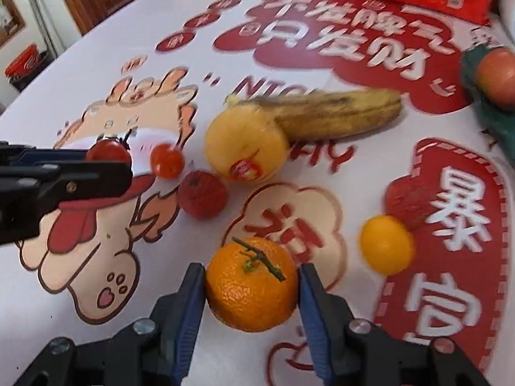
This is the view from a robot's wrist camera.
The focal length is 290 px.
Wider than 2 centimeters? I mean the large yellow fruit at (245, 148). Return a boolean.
true

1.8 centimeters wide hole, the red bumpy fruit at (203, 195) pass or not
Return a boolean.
false

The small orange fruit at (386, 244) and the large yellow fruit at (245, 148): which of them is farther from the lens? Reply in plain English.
The large yellow fruit sits farther back.

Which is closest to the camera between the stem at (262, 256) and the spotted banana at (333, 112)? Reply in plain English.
Closer: the stem

